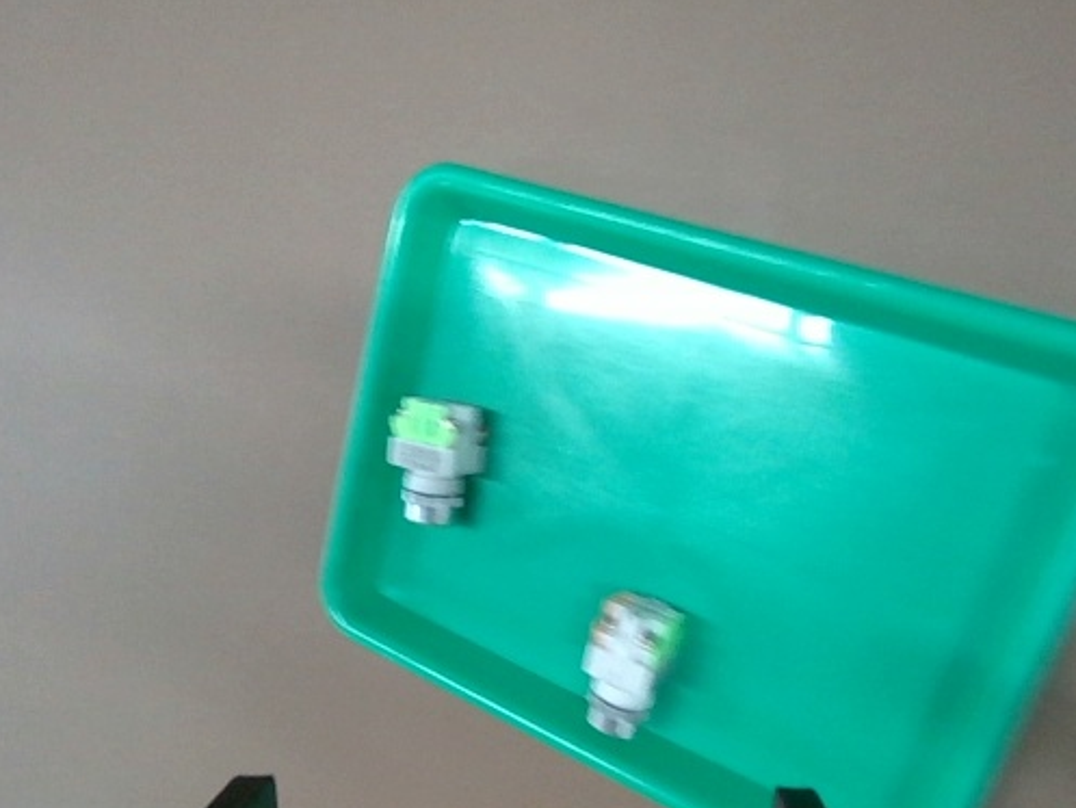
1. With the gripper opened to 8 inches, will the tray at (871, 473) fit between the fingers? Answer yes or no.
no
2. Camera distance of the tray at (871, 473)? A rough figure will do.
0.36 metres
